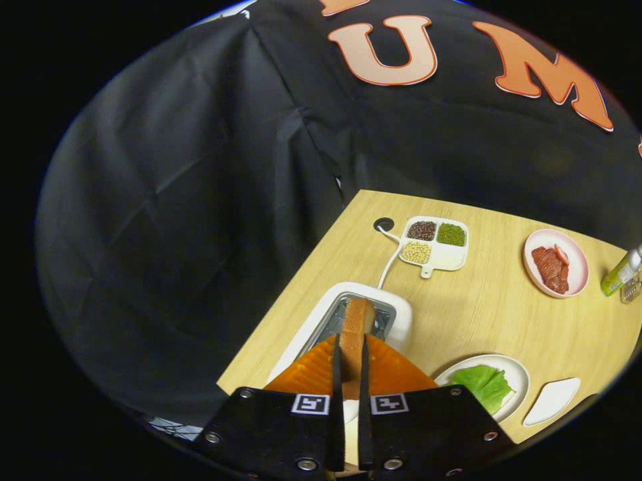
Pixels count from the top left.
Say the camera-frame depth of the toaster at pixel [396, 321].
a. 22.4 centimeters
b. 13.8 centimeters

a. 22.4 centimeters

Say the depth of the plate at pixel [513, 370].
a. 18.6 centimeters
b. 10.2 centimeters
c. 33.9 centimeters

a. 18.6 centimeters

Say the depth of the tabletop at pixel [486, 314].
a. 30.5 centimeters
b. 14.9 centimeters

a. 30.5 centimeters

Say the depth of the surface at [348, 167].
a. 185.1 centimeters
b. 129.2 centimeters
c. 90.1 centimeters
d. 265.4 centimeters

c. 90.1 centimeters

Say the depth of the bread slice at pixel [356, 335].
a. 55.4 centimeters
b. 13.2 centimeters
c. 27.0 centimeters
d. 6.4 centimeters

b. 13.2 centimeters

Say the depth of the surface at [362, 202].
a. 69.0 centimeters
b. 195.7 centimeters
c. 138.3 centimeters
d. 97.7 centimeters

a. 69.0 centimeters

